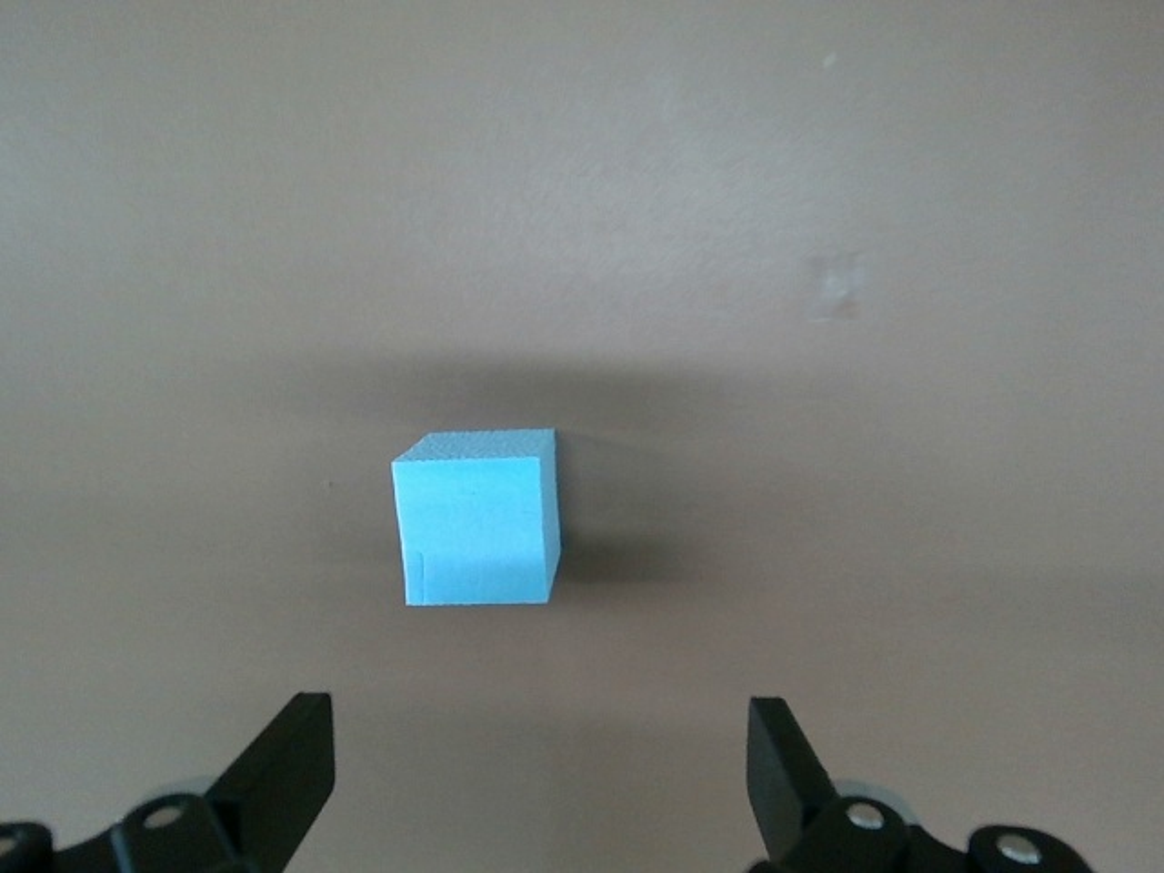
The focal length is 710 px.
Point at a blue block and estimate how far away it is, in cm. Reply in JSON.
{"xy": [475, 490], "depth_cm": 28.3}
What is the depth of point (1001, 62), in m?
0.293
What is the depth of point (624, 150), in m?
0.306
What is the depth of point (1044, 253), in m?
0.309
